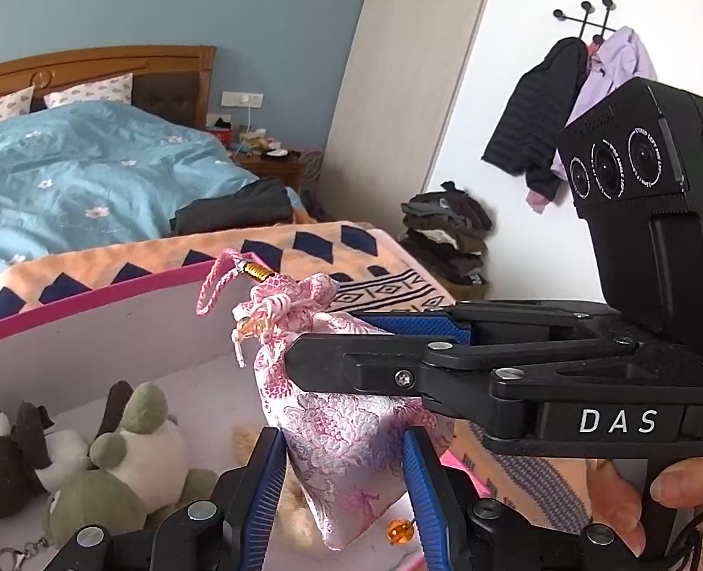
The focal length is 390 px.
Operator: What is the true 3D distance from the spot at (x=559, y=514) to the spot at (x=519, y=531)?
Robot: about 310 mm
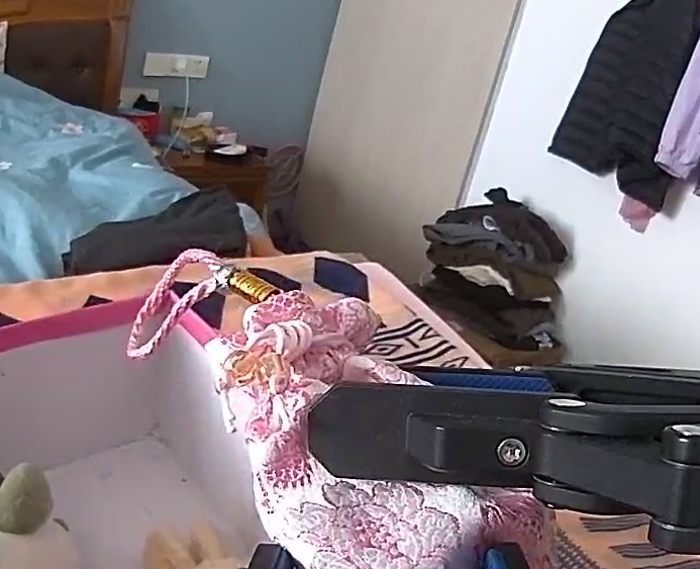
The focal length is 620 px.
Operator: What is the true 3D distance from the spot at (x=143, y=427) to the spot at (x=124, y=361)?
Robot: about 58 mm
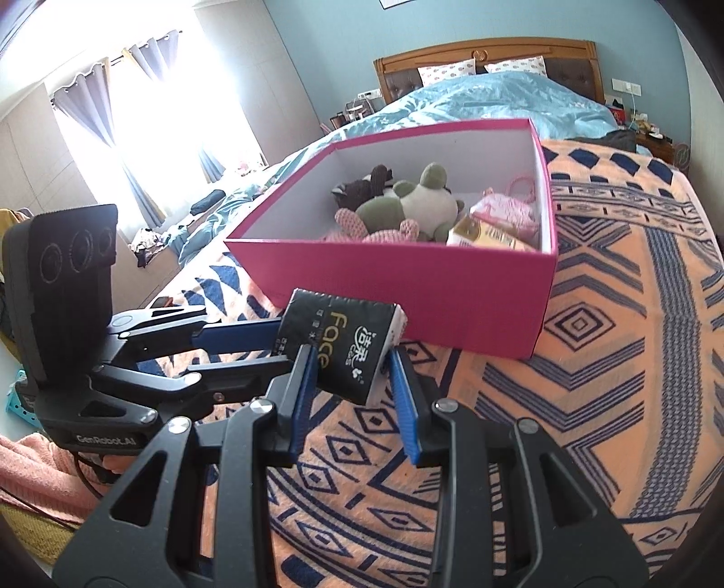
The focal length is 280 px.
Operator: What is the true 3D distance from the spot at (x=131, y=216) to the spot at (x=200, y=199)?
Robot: about 674 mm
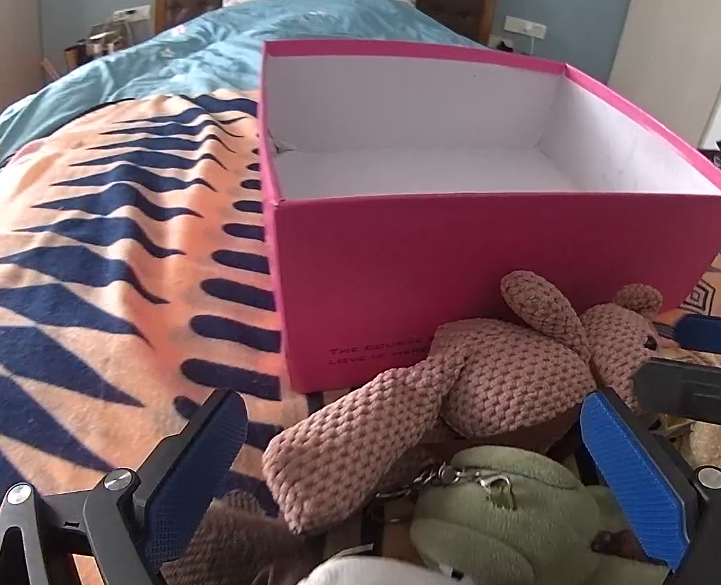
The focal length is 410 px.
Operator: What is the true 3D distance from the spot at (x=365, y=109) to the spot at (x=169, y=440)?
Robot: about 304 mm
